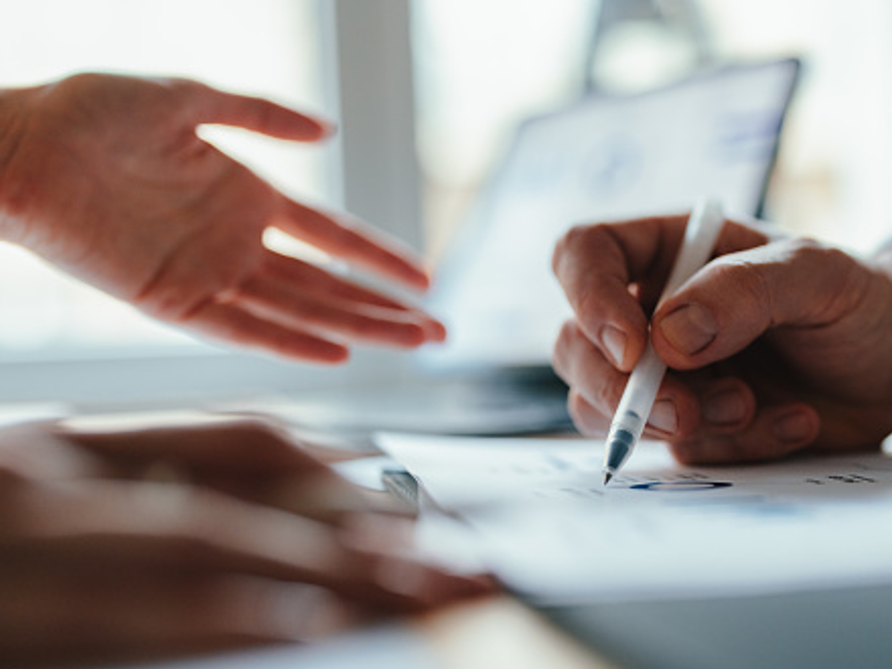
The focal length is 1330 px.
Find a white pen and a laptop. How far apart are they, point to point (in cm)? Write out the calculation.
White pen: at (649, 359), depth ≈ 49.5 cm
Laptop: at (554, 201), depth ≈ 90.7 cm
Offset across the image ≈ 10.6 cm
Depth offset = 90.7 − 49.5 = 41.2 cm
Total distance = √(offset across the image² + depth offset²) = √(10.6² + 41.2²) = 42.5 cm
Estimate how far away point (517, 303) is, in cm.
89.2
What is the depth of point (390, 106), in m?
1.22
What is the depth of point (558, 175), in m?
0.93
